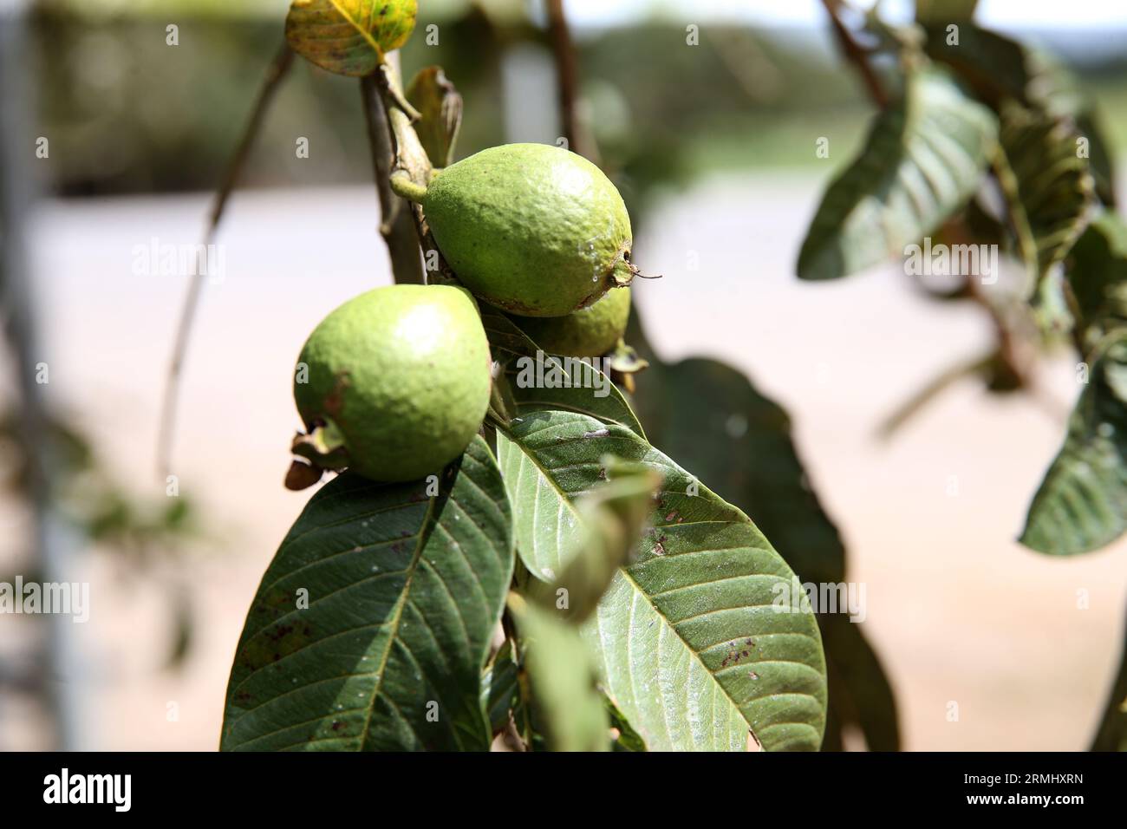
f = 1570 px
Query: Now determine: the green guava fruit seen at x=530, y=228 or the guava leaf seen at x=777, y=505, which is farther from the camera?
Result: guava leaf
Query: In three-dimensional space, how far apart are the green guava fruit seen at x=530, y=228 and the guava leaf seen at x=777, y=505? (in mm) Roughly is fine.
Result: 185
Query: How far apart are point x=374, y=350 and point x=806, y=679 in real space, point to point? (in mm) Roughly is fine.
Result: 116
